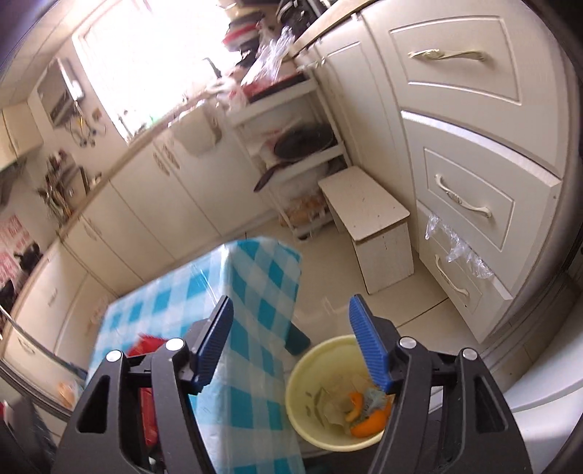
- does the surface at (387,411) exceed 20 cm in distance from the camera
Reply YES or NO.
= YES
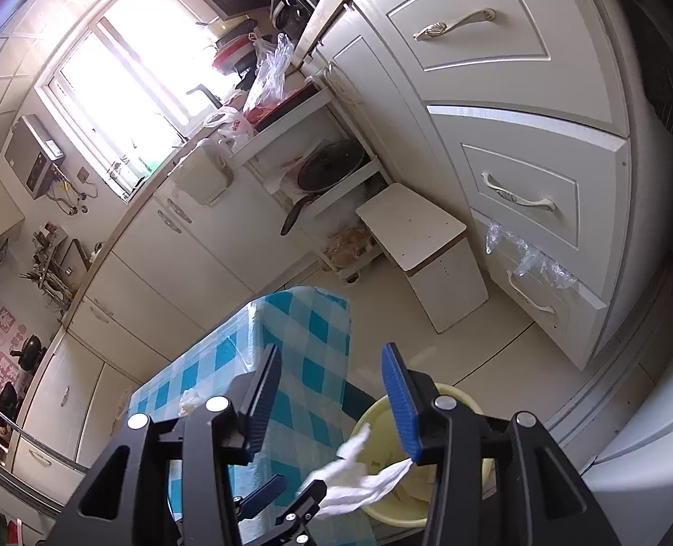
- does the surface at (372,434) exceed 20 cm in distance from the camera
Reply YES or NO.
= YES
